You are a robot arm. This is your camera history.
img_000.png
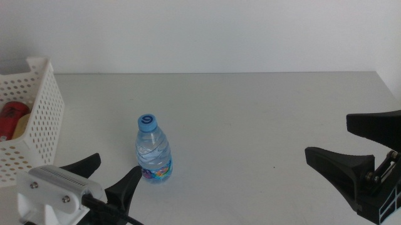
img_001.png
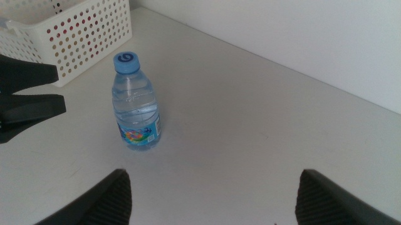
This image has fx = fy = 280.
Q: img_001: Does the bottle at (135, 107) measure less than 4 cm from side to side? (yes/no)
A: no
